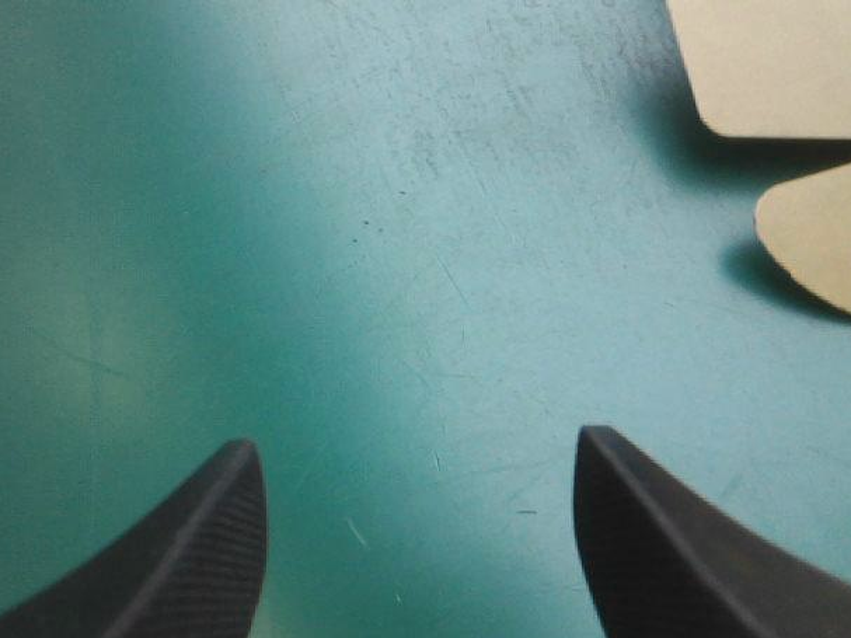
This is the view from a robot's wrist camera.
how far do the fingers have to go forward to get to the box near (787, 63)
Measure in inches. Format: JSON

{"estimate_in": 13.5}

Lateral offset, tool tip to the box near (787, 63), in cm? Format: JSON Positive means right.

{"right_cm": 22.8}

